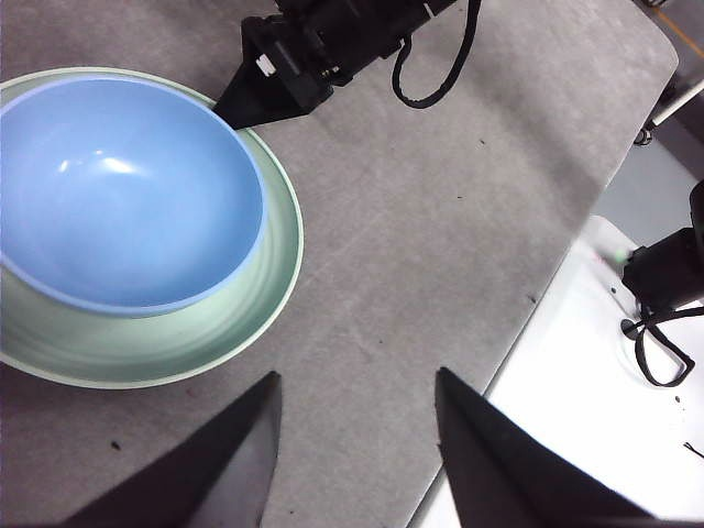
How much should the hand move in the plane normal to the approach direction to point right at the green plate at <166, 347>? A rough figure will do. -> The sideways and vertical offset from the gripper's axis to the green plate at <166, 347> is 0.10 metres to the left and 0.06 metres down.
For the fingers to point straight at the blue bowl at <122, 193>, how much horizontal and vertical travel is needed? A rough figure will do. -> The move is 0.14 metres to the left and 0.01 metres up.
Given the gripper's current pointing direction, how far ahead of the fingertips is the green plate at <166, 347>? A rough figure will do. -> 0.13 metres.
